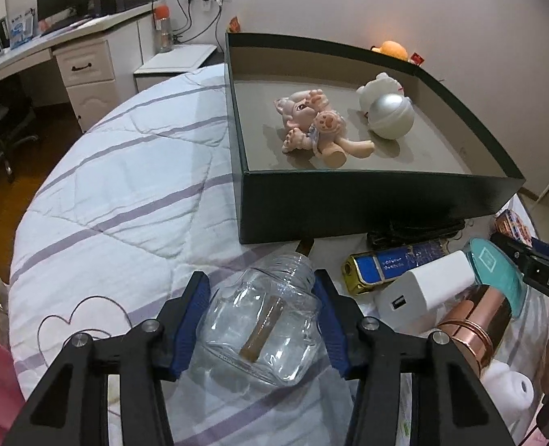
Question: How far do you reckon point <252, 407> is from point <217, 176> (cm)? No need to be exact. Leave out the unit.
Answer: 14

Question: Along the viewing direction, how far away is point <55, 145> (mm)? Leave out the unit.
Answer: 1080

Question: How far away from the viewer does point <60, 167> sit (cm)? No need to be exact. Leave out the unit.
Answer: 15

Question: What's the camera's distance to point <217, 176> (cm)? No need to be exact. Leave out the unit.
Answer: 16

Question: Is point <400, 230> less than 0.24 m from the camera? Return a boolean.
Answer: true

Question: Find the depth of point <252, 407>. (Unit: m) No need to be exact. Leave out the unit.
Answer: 0.09

